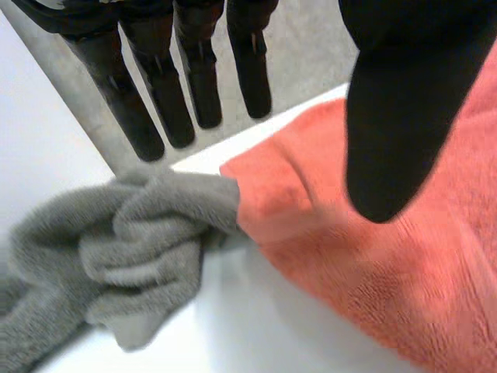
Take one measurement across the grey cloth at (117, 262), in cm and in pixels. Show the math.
Real size ≈ 12.2 cm
Opposite edges: (102, 186), (135, 347)
Apparent size = √((135 - 102)² + (347 - 186)²) = 164 px
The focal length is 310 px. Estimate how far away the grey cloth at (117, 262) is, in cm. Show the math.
Distance from the camera = focal length · real size / apparent size = 310 · 12.2 / 164 = 23.1 cm
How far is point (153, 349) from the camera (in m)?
0.191
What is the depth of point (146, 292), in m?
0.216
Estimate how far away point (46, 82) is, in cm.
55.7
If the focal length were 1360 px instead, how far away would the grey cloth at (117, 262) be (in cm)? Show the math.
Distance from the camera = focal length · real size / apparent size = 1360 · 12.2 / 164 = 101.2 cm
